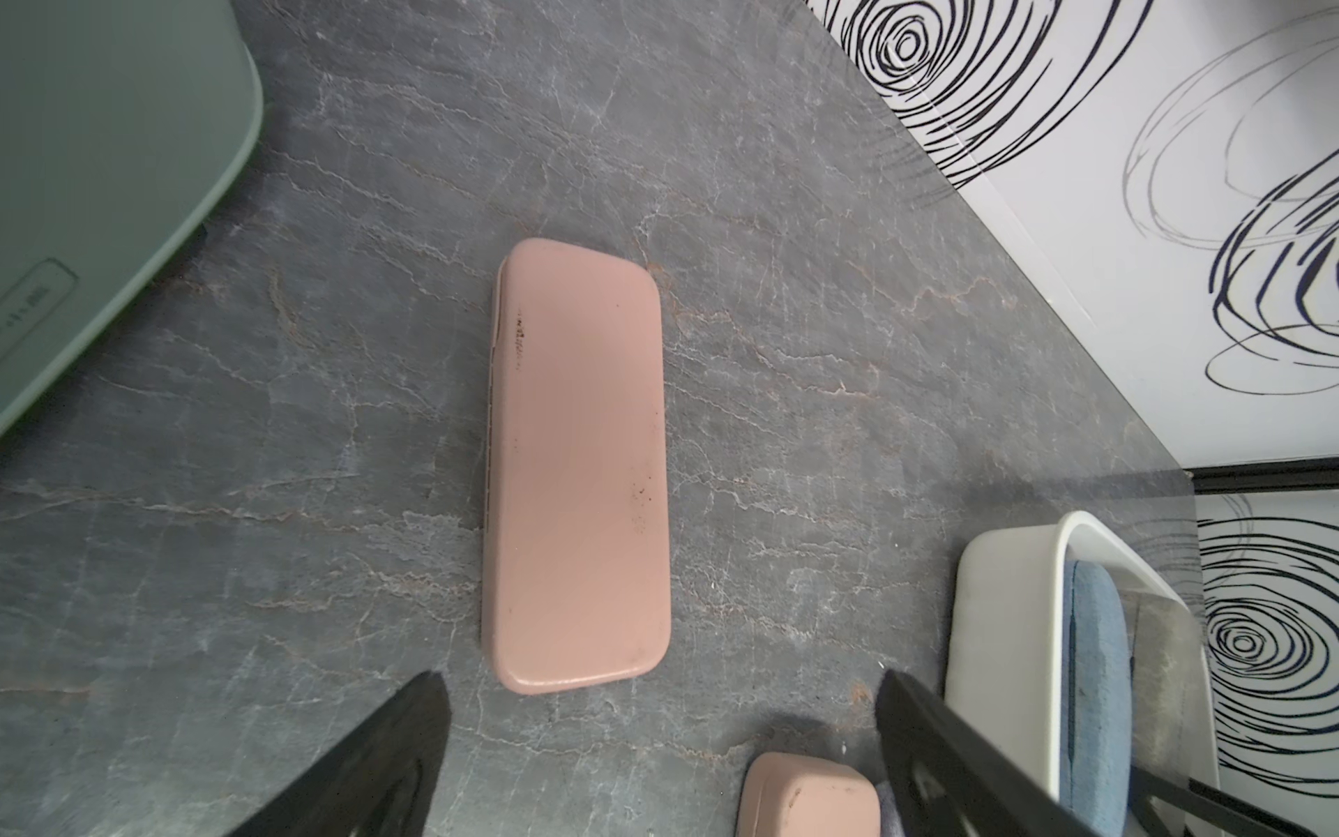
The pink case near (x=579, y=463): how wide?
7.0 centimeters, roughly.
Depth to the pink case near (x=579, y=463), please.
Somewhere near 18.2 centimeters.
